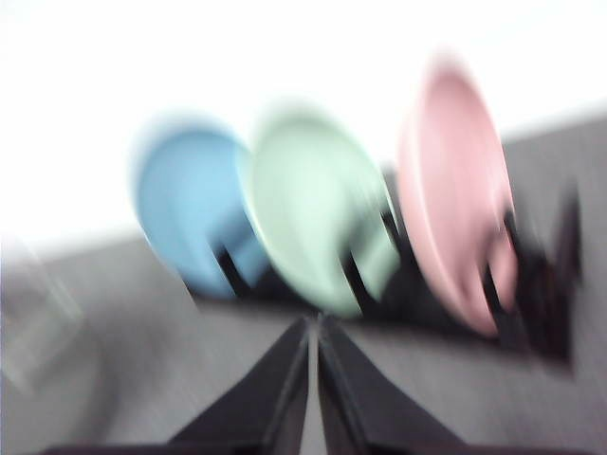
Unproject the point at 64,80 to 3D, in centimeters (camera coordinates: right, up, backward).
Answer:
(-40.7, 24.1, -70.9)

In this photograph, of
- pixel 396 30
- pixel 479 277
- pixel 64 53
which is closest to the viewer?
pixel 479 277

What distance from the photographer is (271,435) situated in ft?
0.225

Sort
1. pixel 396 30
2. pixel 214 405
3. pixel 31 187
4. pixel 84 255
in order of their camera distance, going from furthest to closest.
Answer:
pixel 31 187 → pixel 84 255 → pixel 396 30 → pixel 214 405

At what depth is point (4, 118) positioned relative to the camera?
0.748 meters

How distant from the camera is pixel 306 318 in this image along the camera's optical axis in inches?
17.11

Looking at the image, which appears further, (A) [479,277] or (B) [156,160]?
(B) [156,160]

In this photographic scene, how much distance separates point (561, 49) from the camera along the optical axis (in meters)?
0.643

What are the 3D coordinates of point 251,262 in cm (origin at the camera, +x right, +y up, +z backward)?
(-7.1, -4.3, -51.1)

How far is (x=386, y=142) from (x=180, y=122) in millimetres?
363

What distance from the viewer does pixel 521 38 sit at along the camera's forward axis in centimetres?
63.8

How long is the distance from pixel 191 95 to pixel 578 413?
26.19 inches

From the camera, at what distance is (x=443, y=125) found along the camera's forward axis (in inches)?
14.47

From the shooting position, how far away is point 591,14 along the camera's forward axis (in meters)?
0.615

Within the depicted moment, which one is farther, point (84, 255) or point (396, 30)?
point (84, 255)

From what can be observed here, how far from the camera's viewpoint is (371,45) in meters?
0.658

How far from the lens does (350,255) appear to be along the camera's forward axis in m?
0.400

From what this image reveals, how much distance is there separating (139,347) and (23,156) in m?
0.534

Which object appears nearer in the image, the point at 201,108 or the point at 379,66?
the point at 379,66

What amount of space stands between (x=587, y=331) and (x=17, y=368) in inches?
16.44

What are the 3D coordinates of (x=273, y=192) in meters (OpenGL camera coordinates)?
(-0.035, 0.031, -0.396)

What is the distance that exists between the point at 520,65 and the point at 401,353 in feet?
1.721

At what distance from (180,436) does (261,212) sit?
0.304 m
